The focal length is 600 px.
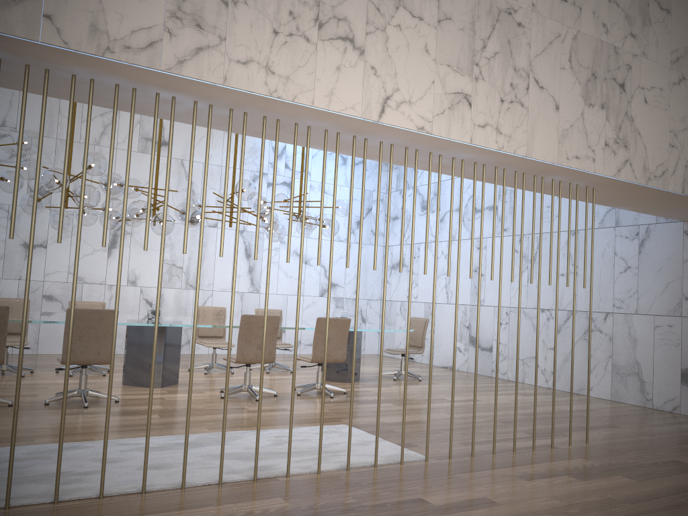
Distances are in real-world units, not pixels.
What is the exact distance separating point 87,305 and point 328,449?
17.5 ft

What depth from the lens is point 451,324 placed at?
38.0 feet

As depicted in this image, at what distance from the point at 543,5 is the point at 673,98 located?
6.43 ft

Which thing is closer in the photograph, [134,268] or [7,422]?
[7,422]

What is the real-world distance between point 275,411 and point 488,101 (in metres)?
3.80

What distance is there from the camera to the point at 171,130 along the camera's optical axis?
147 inches

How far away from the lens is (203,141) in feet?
38.6

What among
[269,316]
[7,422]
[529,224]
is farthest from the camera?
[529,224]

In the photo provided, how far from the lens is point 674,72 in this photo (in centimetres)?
607

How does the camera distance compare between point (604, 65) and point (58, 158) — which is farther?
point (58, 158)

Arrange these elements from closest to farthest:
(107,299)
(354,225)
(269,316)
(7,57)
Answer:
(7,57) < (269,316) < (107,299) < (354,225)

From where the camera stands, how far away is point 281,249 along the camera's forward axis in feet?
41.2

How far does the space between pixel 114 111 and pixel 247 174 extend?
870cm

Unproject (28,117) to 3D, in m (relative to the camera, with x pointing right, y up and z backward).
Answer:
(-5.41, 2.40, -10.23)

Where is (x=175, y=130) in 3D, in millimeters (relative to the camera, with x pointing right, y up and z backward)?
(-3246, 2469, -11493)

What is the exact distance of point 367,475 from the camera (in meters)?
4.23

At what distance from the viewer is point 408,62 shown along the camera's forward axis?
436 centimetres

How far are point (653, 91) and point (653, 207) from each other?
158 centimetres

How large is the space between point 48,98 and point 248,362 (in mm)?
6616

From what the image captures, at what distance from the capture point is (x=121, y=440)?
474 cm

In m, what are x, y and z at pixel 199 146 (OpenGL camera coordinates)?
(-2.85, 2.20, -11.72)

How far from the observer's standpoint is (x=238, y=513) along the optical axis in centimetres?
336
